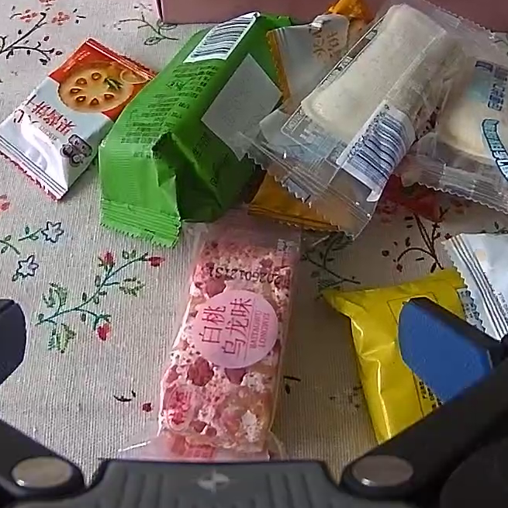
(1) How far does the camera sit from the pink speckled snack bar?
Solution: 0.182 meters.
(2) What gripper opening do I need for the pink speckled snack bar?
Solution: 0.034 meters.
